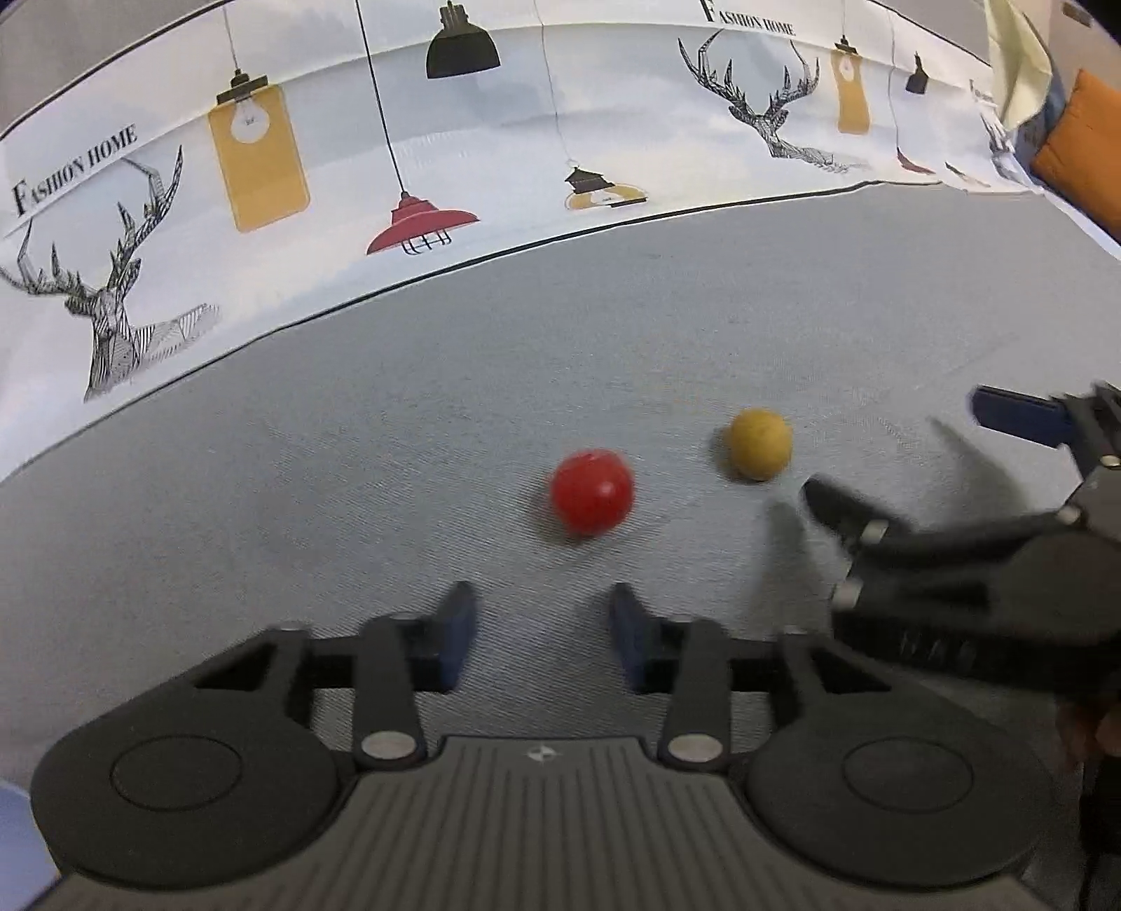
1. Is the red round fruit at pixel x=593, y=492 to the right of the grey cloth at pixel x=281, y=491 or to the left of it, in the image?
right
2. Is the red round fruit at pixel x=593, y=492 under 0.7 inches across?
No.
3. Seen from the wrist camera, is moving the grey cloth at pixel x=281, y=491 toward the yellow round fruit at pixel x=761, y=443 a move to the right or to the left?
right
